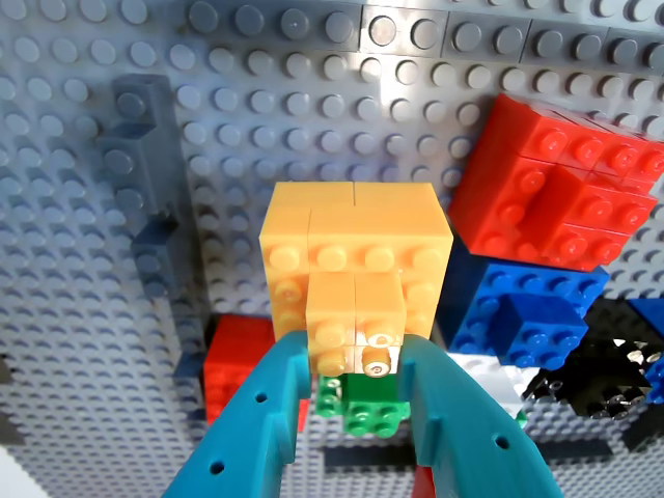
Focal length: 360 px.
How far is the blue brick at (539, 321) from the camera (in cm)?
8.3
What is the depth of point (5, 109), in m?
0.076
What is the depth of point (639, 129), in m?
0.082
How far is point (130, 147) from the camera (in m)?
0.063
